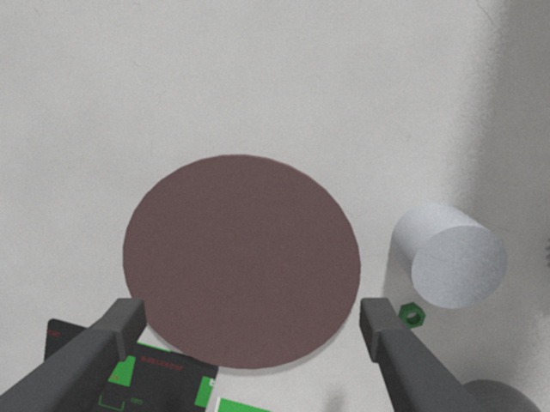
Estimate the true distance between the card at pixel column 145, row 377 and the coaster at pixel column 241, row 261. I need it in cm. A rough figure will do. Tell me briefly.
Close to 9 centimeters.
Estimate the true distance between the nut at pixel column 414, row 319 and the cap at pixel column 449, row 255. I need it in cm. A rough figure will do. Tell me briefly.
Close to 5 centimeters.
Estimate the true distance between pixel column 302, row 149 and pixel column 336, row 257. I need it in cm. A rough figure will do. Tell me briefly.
Close to 5 centimeters.
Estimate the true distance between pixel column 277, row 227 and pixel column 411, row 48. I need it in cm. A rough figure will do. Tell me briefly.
Close to 8 centimeters.
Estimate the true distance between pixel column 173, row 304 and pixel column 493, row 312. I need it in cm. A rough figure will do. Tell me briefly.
Close to 14 centimeters.
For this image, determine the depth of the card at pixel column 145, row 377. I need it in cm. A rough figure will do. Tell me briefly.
The card at pixel column 145, row 377 sits about 17 centimeters away.
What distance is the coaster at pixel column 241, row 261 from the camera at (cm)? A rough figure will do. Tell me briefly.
Its depth is about 14 centimeters.
